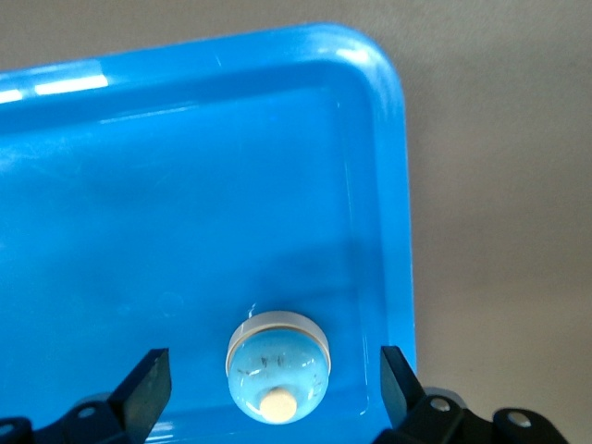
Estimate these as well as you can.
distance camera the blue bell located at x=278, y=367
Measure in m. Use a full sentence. From where the picture was taken, the blue bell located at x=278, y=367 is about 0.190 m away.
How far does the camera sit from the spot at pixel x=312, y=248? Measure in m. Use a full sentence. The distance from the camera to the spot at pixel x=312, y=248 is 0.203 m.
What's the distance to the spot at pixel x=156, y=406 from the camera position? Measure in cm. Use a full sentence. The spot at pixel x=156, y=406 appears at a camera distance of 13.5 cm.
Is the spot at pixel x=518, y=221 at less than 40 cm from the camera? yes
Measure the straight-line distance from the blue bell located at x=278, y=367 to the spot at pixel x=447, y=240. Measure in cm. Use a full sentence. The blue bell located at x=278, y=367 and the spot at pixel x=447, y=240 are 11.9 cm apart.
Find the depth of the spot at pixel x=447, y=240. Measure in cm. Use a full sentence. The spot at pixel x=447, y=240 is at a depth of 20.8 cm.
